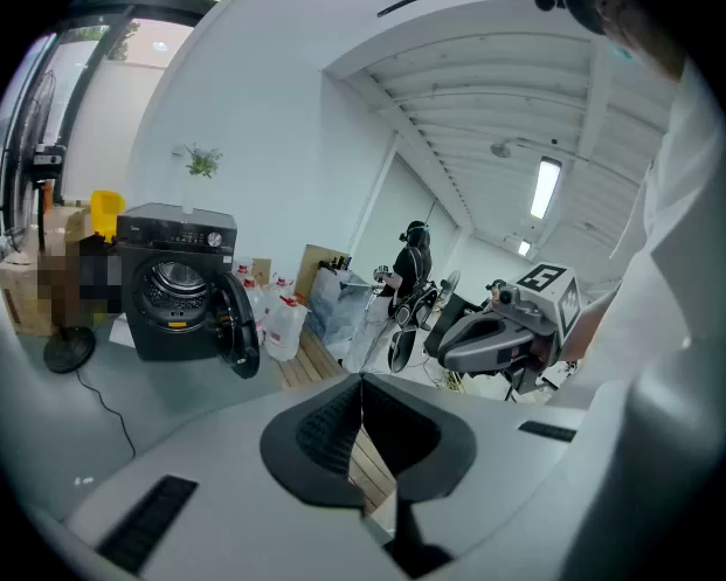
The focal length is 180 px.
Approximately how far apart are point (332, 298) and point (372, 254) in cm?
113.2

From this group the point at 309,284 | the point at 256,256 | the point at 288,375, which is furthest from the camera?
the point at 309,284

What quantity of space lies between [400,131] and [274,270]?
2.222 metres

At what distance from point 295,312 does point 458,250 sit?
5.024 metres

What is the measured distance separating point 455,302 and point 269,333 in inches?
103.48

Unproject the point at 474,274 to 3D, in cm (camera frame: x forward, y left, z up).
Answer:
(457.1, -317.7, 47.2)

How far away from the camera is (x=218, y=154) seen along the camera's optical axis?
2.026 feet

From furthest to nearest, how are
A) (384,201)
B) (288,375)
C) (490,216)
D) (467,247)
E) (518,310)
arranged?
(467,247) > (490,216) > (384,201) > (288,375) > (518,310)

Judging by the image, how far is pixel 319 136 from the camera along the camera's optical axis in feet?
4.260

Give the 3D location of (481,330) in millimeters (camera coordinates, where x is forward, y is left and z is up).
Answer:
(199, -151, -51)

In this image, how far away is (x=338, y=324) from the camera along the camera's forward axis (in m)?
1.927

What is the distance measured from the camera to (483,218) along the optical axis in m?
3.617

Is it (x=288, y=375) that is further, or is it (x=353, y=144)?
(x=353, y=144)

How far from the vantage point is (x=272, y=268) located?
167.1 centimetres

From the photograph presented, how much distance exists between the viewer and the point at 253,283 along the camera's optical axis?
1.047m

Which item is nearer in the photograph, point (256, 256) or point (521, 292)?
point (521, 292)

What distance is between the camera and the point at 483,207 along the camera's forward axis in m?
3.085

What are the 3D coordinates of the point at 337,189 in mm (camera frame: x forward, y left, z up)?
(1713, 270, 1067)

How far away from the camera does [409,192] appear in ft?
8.386

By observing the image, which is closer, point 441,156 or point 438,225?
point 441,156

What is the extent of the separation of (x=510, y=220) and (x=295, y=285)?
161.09 inches

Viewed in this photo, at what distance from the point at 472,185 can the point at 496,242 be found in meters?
2.551

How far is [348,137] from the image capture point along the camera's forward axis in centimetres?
146.8
